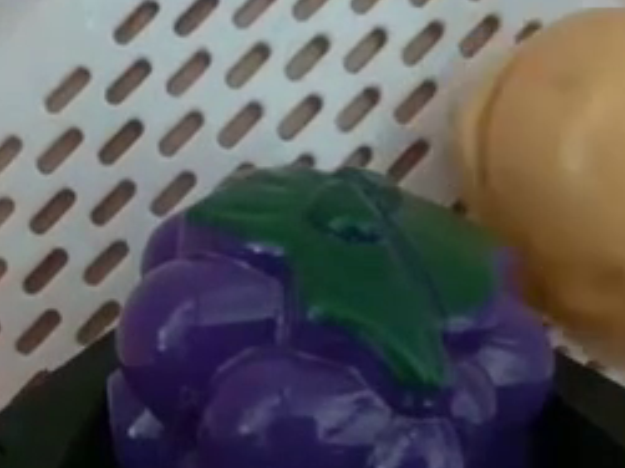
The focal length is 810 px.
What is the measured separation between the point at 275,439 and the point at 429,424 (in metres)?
0.014

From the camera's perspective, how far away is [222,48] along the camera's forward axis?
0.122 meters

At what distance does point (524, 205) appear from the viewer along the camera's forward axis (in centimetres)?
10.5

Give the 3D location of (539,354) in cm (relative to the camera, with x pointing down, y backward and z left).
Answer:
(1.2, -8.0, -2.1)

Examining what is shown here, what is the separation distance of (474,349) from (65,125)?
0.072 meters

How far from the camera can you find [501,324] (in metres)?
0.078

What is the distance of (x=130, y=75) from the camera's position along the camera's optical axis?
12.1 centimetres

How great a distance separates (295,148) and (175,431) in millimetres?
62

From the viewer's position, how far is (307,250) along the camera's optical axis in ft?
0.246

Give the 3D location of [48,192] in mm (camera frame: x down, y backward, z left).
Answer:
(-6, -118, 40)

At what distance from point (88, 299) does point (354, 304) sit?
6.0 cm

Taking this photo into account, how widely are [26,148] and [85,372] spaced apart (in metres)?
0.046

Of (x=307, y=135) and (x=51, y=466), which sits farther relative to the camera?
(x=307, y=135)

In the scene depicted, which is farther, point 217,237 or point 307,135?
point 307,135

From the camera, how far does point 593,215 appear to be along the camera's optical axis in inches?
3.93

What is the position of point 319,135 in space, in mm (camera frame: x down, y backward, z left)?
(-15, -126, -1)

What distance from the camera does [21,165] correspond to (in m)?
0.117

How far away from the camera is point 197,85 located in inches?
4.79

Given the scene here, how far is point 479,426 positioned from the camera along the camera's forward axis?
74 mm

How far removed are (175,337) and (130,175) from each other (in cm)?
5.5
